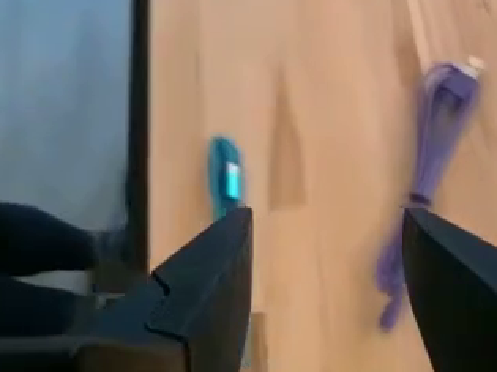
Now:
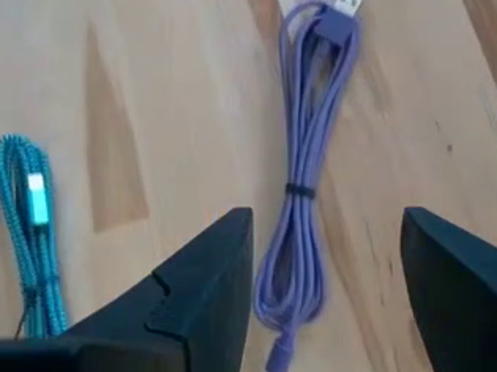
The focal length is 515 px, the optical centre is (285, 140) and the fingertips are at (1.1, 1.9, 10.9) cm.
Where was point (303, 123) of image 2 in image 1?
[429, 151]
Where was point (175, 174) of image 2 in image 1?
[330, 177]
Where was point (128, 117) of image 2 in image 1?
[300, 134]
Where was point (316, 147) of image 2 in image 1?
[435, 169]
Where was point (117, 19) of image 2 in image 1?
[300, 65]
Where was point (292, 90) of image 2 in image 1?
[423, 126]
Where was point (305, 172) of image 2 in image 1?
[424, 186]
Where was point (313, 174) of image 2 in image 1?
[430, 188]
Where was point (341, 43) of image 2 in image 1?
[463, 96]
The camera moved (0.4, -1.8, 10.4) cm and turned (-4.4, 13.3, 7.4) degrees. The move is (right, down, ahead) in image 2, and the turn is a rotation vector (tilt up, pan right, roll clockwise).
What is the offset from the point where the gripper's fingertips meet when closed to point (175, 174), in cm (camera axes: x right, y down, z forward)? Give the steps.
Match in image 1: (330, 177)
Lens distortion: small
Without the rotation = (330, 177) rotated by (4.4, -13.3, -7.4) degrees = (212, 139)
Disparity in x = 212 − 175 = 37 px
Pixels from centre = 212 − 285 = -73 px
Depth = (focal length × move right − pixels from centre × move ahead) ÷ disparity = (515 × 0.4 − (-73) × 10.4) ÷ 37 = (206 − (-759.2)) ÷ 37 = 965.2 ÷ 37 = 26.1 cm
Right of the camera = (x − centre x) × depth ÷ focal length = (175 − 285) × 26.1 ÷ 515 = -5.6 cm
Down from the camera = (y − centre y) × depth ÷ focal length = (174 − 140) × 26.1 ÷ 515 = 1.7 cm
From the fingertips = (right, down, depth) − fingertips = (-5.6, 1.7, 26.1) − (1.1, 1.9, 10.9) = (-6.7, -0.2, 15.2) cm
Between the fingers? no
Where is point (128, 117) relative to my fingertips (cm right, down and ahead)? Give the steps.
Match in image 1: (300, 134)
Lens distortion: small
Without the rotation = (300, 134) rotated by (4.4, -13.3, -7.4) degrees = (176, 100)
Disparity in x = 176 − 128 = 48 px
Pixels from centre = 176 − 285 = -109 px
Depth = (focal length × move right − pixels from centre × move ahead) ÷ disparity = (515 × 0.4 − (-109) × 10.4) ÷ 48 = (206 − (-1133.6)) ÷ 48 = 1339.6 ÷ 48 = 27.9 cm
Right of the camera = (x − centre x) × depth ÷ focal length = (128 − 285) × 27.9 ÷ 515 = -8.5 cm
Down from the camera = (y − centre y) × depth ÷ focal length = (117 − 140) × 27.9 ÷ 515 = -1.2 cm
From the fingertips = (right, down, depth) − fingertips = (-8.5, -1.2, 27.9) − (1.1, 1.9, 10.9) = (-9.6, -3.1, 17.0) cm
Between the fingers? no
